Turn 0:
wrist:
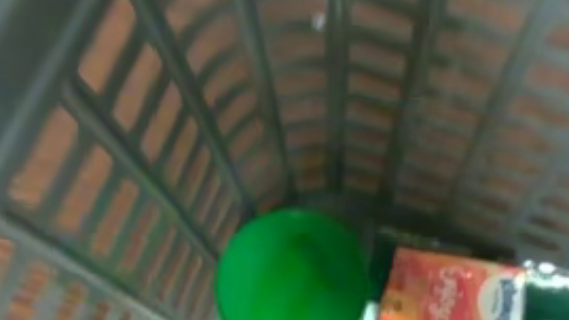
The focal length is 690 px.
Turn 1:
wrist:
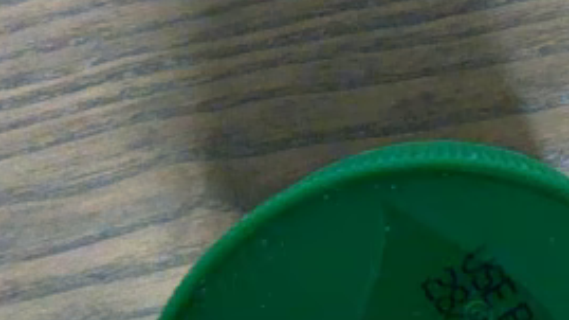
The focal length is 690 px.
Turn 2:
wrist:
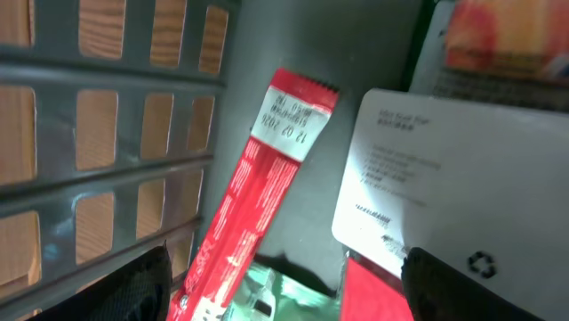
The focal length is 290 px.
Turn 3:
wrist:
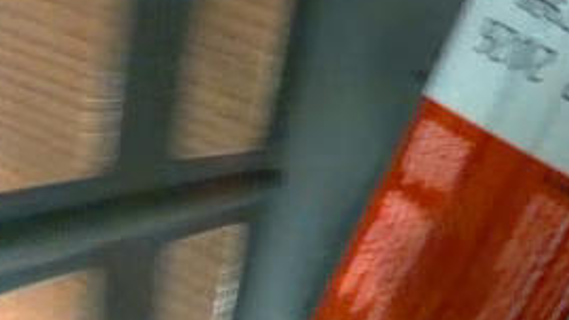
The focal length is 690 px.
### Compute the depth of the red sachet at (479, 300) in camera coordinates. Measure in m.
0.085 meters

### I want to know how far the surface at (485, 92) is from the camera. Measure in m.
0.083 meters

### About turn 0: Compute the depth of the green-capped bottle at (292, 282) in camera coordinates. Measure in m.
0.289 meters

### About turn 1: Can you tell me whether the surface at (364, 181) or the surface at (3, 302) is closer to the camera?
The surface at (364, 181)

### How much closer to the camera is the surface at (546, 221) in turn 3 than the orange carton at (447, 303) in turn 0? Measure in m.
0.244 meters

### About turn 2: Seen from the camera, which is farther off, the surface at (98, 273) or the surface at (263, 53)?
The surface at (263, 53)

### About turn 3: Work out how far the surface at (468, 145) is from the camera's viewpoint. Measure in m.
0.085 meters

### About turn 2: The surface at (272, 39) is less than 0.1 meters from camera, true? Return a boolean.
False

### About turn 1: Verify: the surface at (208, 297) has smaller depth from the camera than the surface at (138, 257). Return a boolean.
True

